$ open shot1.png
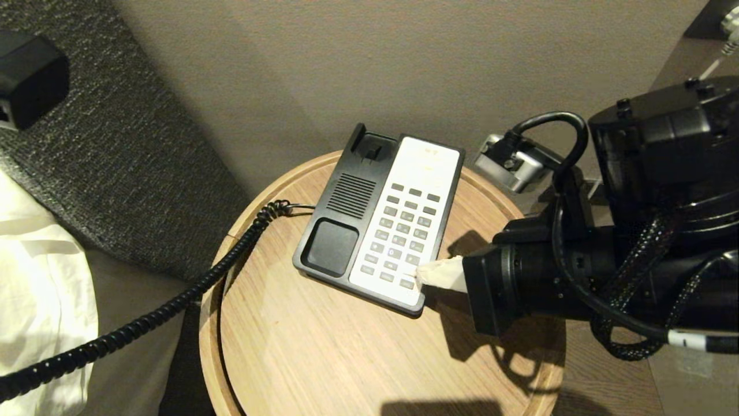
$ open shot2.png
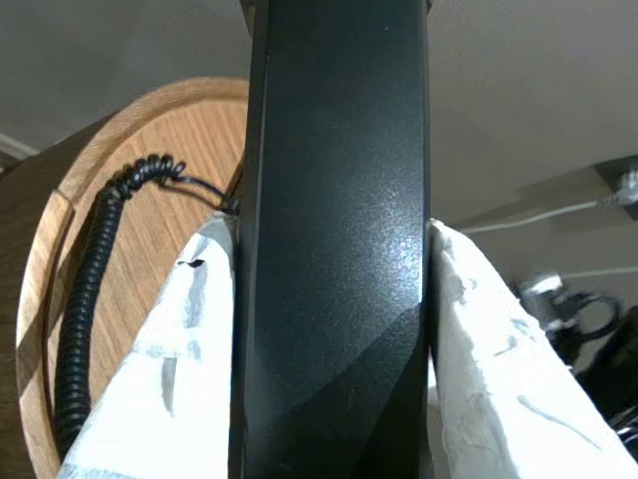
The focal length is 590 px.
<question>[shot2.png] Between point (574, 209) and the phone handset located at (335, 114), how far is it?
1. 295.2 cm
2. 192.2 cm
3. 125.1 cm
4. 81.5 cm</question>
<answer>4. 81.5 cm</answer>
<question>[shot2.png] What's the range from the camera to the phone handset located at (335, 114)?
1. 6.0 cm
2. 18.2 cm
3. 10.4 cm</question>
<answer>3. 10.4 cm</answer>
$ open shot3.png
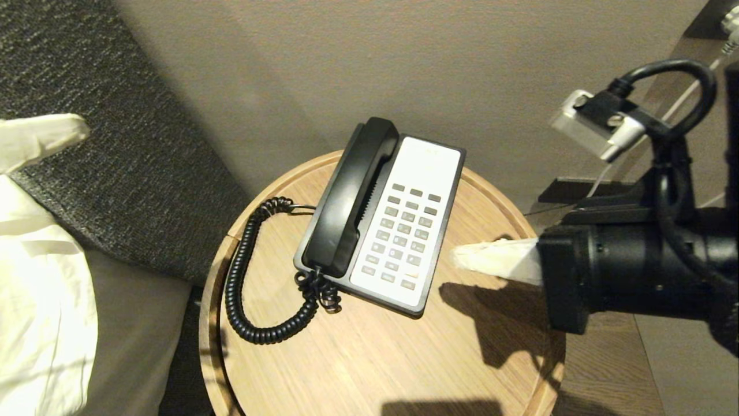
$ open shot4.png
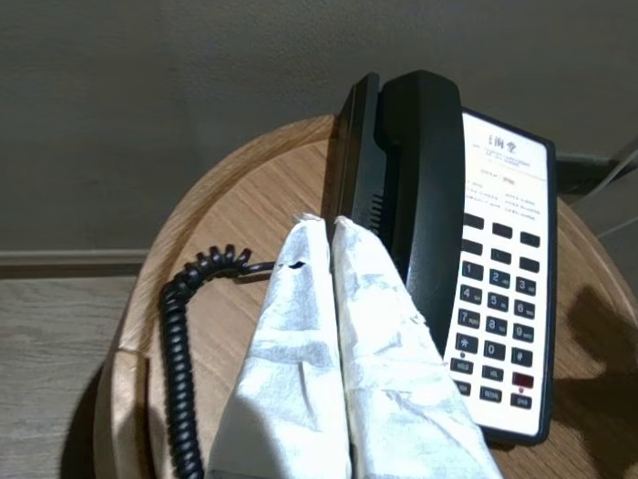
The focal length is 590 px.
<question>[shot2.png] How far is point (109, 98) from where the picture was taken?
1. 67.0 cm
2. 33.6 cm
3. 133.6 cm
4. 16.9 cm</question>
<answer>1. 67.0 cm</answer>
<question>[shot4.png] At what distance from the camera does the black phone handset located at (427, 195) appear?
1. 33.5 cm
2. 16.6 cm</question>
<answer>1. 33.5 cm</answer>
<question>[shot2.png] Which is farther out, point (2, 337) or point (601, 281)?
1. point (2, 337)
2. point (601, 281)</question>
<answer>2. point (601, 281)</answer>
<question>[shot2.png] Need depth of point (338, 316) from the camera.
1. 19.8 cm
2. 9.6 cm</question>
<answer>2. 9.6 cm</answer>
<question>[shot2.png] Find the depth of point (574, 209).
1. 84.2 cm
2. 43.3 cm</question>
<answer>1. 84.2 cm</answer>
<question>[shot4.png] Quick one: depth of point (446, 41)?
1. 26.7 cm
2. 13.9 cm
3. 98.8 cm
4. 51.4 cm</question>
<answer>4. 51.4 cm</answer>
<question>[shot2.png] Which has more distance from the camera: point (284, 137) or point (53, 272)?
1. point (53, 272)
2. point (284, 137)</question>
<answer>1. point (53, 272)</answer>
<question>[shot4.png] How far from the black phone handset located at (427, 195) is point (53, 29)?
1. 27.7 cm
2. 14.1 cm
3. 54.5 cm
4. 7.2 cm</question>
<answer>1. 27.7 cm</answer>
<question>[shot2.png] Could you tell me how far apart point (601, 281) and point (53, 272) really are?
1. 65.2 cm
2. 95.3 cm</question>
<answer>2. 95.3 cm</answer>
